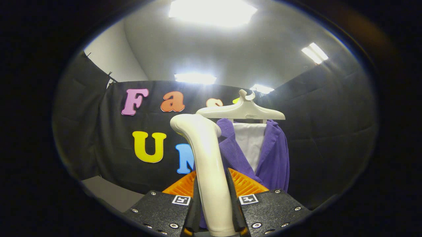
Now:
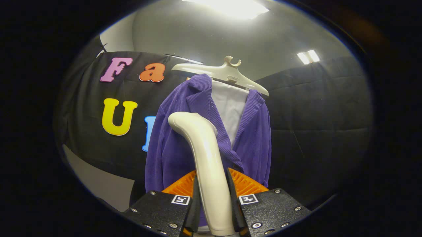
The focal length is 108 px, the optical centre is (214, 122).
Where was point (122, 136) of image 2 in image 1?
[157, 163]
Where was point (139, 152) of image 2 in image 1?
[175, 175]
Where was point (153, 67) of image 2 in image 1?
[172, 97]
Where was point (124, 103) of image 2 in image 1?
[153, 135]
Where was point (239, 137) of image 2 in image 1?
[260, 167]
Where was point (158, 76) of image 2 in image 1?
[179, 105]
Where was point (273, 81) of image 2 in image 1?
[288, 91]
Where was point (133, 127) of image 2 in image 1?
[166, 155]
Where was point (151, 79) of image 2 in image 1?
[173, 109]
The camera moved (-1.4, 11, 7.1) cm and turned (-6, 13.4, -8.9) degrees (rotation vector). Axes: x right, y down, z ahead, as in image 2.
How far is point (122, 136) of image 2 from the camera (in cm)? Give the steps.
Match in image 1: (157, 163)
Lens distortion: too large to triangulate
Depth by eye ≈ 56.6 cm
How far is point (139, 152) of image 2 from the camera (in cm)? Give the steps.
Match in image 1: (175, 175)
Lens distortion: too large to triangulate
Depth by eye ≈ 62.1 cm
